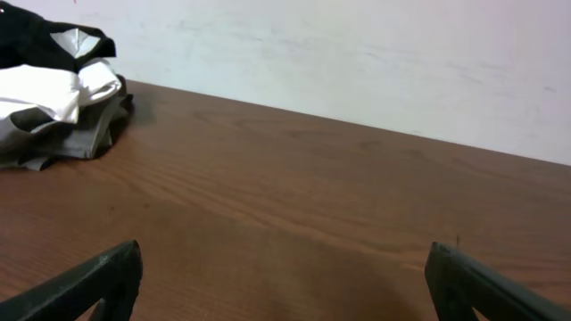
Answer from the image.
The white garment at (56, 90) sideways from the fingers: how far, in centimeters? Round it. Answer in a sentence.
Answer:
The sideways correction needed to align the end effector with the white garment at (56, 90) is 30 centimeters to the left.
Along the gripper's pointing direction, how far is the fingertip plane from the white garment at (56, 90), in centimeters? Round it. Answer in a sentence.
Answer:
Along the tool axis, the white garment at (56, 90) sits beyond the tool tip by 31 centimeters.
